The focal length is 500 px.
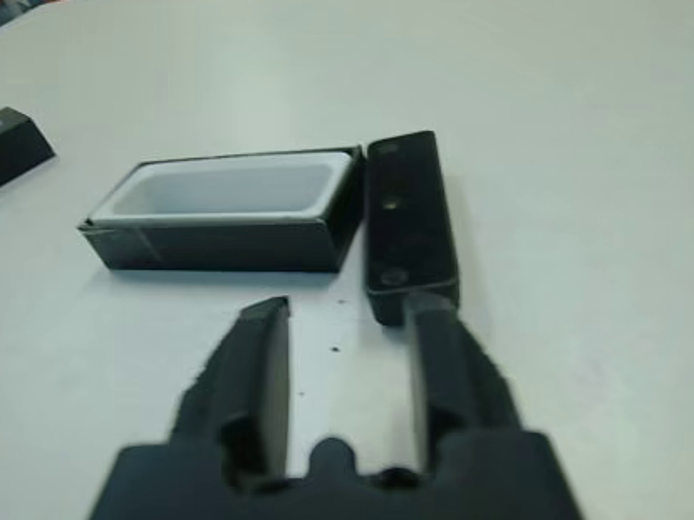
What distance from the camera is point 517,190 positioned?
0.186 m

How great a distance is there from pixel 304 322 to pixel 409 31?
0.254 metres

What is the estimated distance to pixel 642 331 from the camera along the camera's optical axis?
0.127 m

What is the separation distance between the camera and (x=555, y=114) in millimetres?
221

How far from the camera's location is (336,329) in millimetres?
151

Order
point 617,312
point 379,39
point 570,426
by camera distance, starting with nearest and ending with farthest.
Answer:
point 570,426 → point 617,312 → point 379,39

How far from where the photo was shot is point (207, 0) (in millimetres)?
555

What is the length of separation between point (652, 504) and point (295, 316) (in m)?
0.106

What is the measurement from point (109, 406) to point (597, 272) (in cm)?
15.1

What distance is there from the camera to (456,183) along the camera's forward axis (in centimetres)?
19.9

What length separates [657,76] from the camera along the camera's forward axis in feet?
0.738

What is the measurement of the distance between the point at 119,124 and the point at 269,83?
0.103 m

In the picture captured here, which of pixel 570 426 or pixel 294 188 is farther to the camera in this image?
pixel 294 188

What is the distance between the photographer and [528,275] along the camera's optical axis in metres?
0.151

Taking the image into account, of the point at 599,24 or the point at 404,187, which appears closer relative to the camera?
the point at 404,187

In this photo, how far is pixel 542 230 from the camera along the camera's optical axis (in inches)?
6.53

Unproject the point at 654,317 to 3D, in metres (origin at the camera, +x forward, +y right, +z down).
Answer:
(0.130, 0.081, 0.015)

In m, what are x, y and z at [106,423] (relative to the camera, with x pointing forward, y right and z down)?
(0.142, -0.071, 0.048)

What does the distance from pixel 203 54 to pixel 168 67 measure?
1.16 inches

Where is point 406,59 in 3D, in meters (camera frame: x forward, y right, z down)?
(0.306, 0.034, -0.115)

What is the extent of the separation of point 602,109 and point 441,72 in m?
0.094

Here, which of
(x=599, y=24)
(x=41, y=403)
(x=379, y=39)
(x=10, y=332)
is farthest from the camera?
(x=379, y=39)

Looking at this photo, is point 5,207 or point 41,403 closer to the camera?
point 41,403
